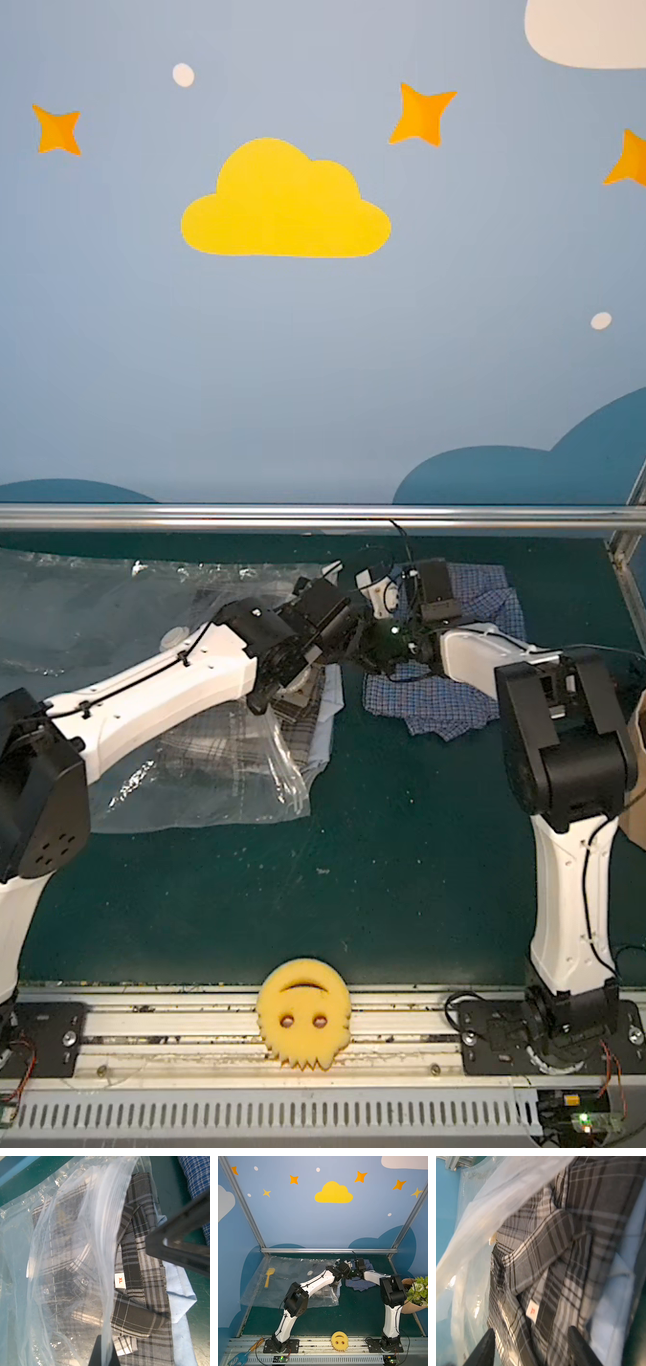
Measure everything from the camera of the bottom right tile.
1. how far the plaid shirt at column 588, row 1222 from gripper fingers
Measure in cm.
9.7cm
